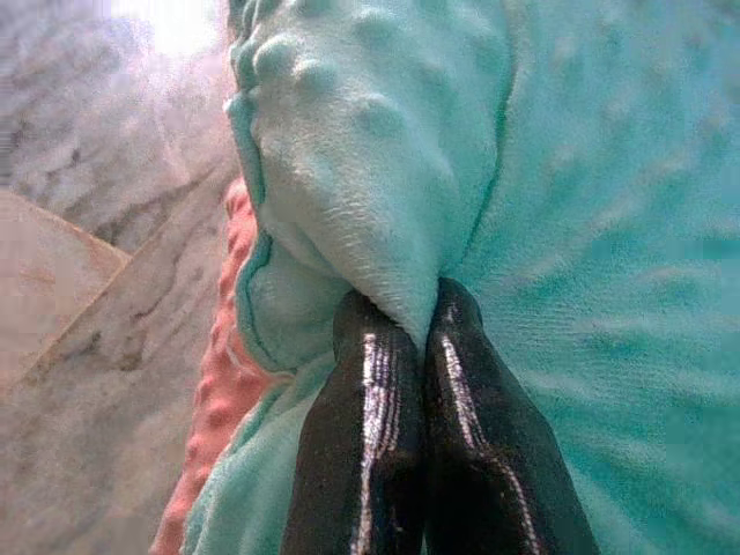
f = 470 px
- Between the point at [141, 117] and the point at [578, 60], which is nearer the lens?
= point at [578, 60]
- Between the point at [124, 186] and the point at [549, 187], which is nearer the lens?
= point at [549, 187]
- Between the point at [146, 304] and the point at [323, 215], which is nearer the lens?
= point at [323, 215]
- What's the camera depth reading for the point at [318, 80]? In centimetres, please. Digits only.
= 9.4
